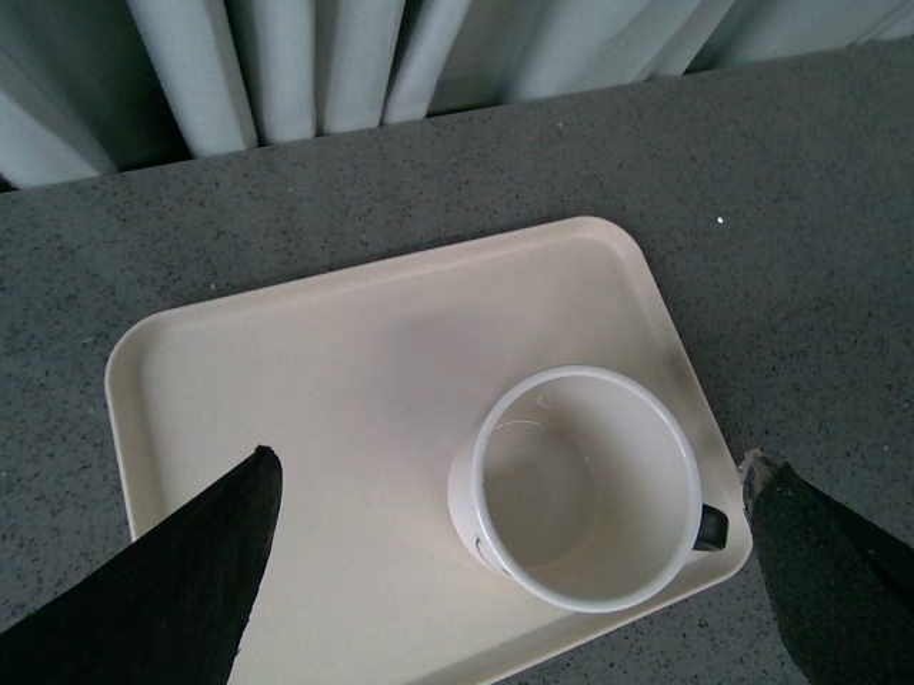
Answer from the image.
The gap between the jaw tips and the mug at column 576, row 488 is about 21.8cm.
